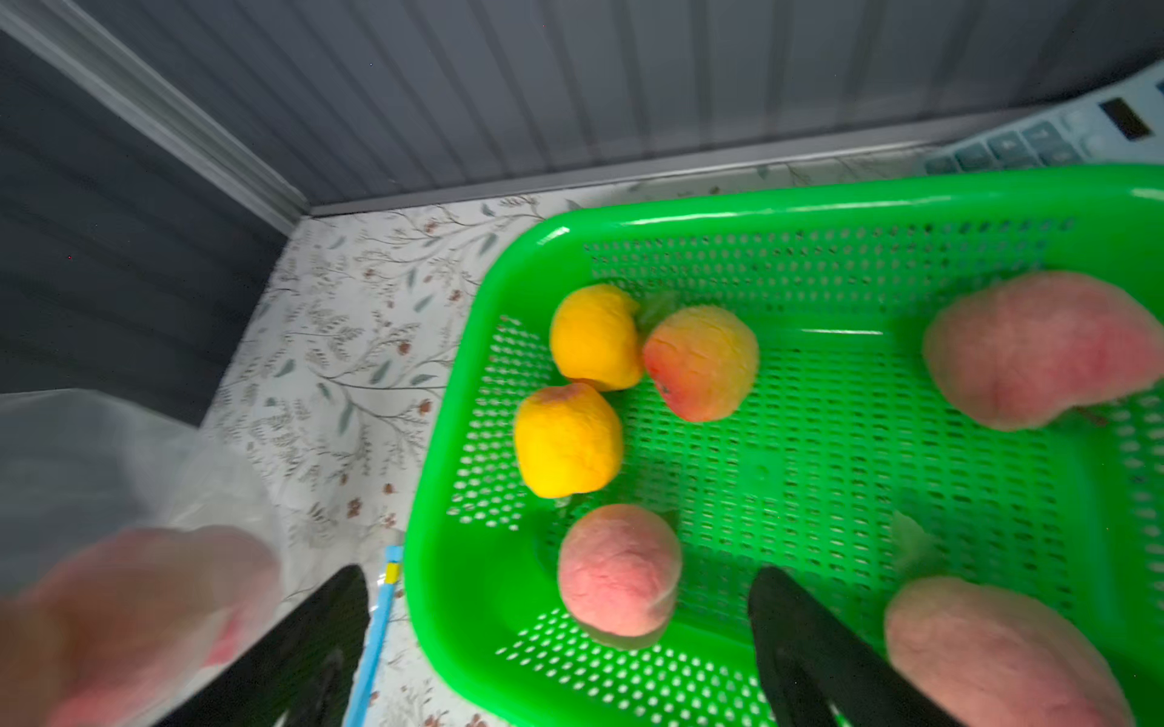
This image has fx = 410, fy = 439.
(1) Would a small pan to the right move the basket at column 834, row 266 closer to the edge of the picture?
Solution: no
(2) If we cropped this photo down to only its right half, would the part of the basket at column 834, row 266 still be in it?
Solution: yes
